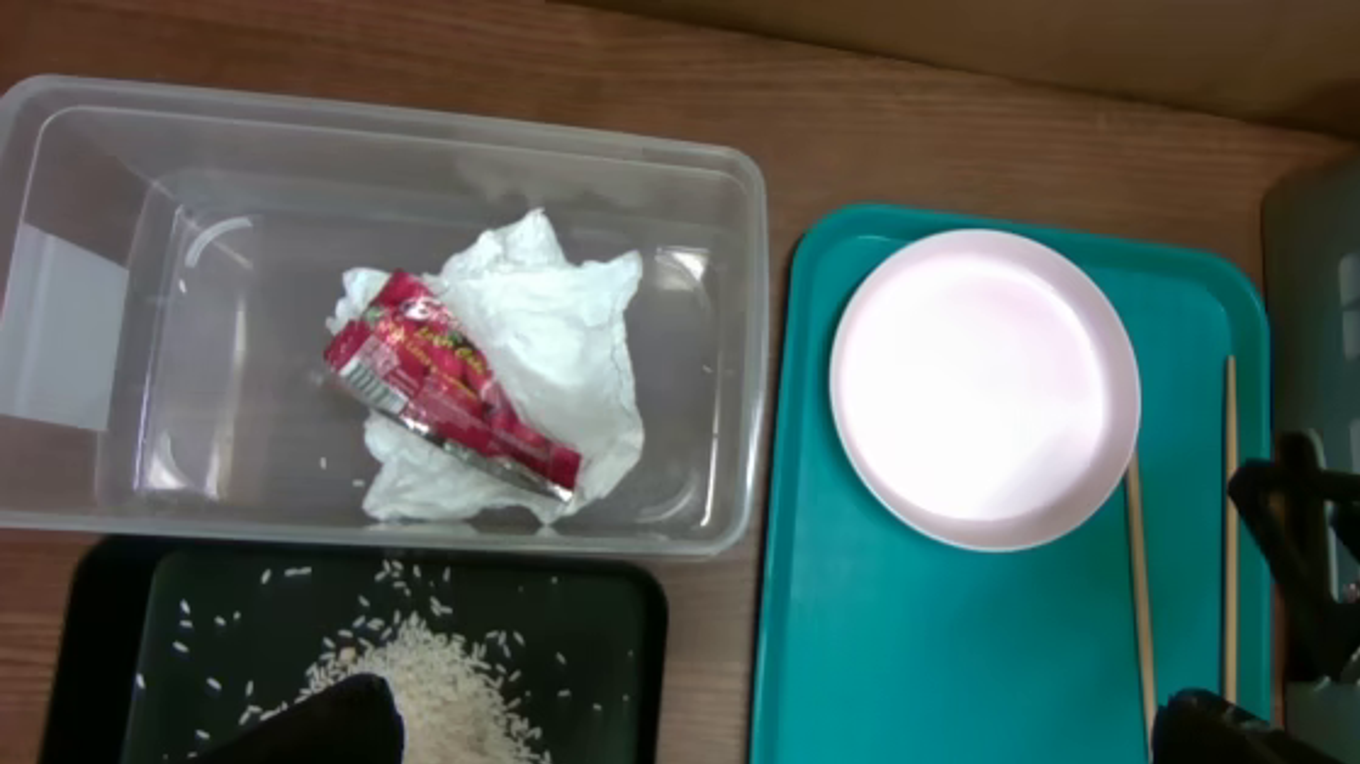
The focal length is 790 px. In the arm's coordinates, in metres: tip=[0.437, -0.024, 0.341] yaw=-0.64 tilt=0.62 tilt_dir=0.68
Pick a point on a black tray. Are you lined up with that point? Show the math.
Black tray: at (580, 607)
Spot straight below the gripper: (668, 591)
Gap right in the image ~ -0.047 m
Gap up in the image ~ -0.009 m
Image right, in the arm's axes = (cos(yaw), sin(yaw)) = (cos(-0.64), sin(-0.64)) = (0.802, -0.597)
Image up, in the arm's axes = (-sin(yaw), cos(yaw)) = (0.597, 0.802)
Move = gap right * image right + gap up * image up = -0.047 * (0.802, -0.597) + (-0.009) * (0.597, 0.802) = (-0.043, 0.021) m
New position = tip + move = (0.437, -0.024) + (-0.043, 0.021) = (0.394, -0.003) m
Length of the move = sqrt((-0.043)**2 + 0.021**2) = 0.048 m
Lined up (within 0.02 m)? 0.048 >= 0.02, so no
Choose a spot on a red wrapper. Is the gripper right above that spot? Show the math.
Red wrapper: at (402, 356)
Spot straight below the gripper: (668, 591)
Gap right in the image ~ -0.132 m
Gap up in the image ~ 0.111 m
Image right, in the arm's axes = (cos(yaw), sin(yaw)) = (cos(-0.64), sin(-0.64)) = (0.802, -0.597)
Image up, in the arm's axes = (-sin(yaw), cos(yaw)) = (0.597, 0.802)
Move = gap right * image right + gap up * image up = -0.132 * (0.802, -0.597) + 0.111 * (0.597, 0.802) = (-0.040, 0.168) m
New position = tip + move = (0.437, -0.024) + (-0.040, 0.168) = (0.397, 0.144) m
Length of the move = sqrt((-0.040)**2 + 0.168**2) = 0.173 m
Lined up (within 0.02 m)? 0.173 >= 0.02, so no
